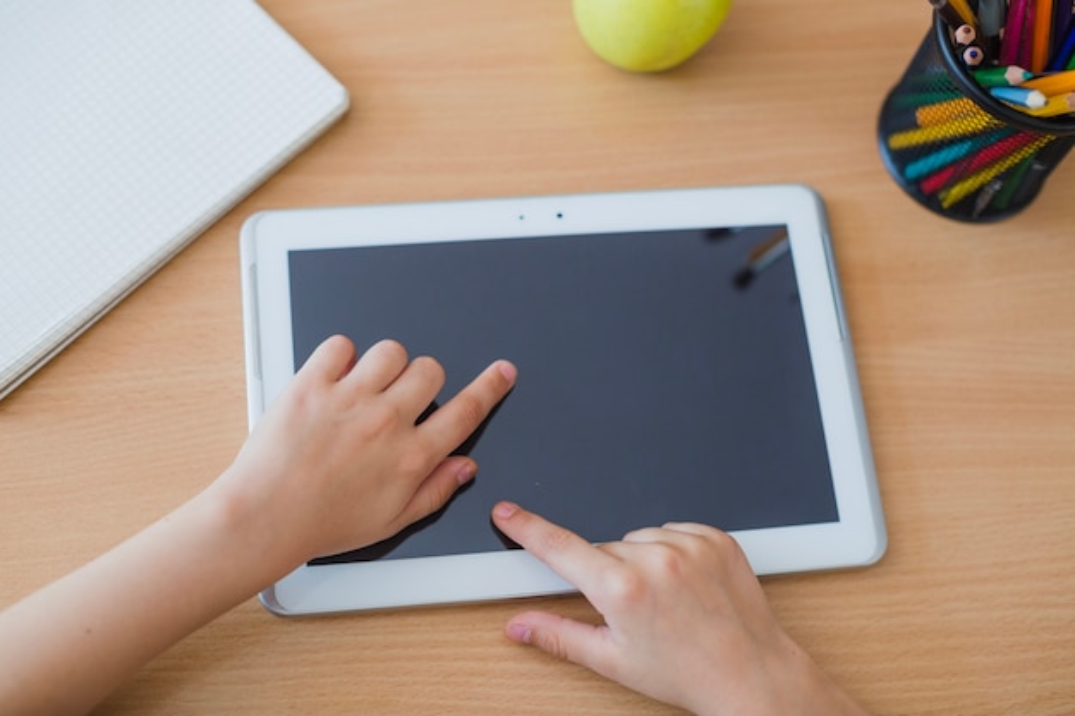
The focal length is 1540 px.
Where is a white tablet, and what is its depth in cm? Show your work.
Pixel: (601, 376)
Edge pixels: (246, 335), (859, 407)
Apparent size = √((859 - 246)² + (407 - 335)²) = 617 px
True size ≈ 25.5 cm
Depth = focal length · true size / apparent size = 1540 · 25.5 / 617 = 63.6 cm
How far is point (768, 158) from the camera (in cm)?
68.2
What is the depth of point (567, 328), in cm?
63.9
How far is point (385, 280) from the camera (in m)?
0.636
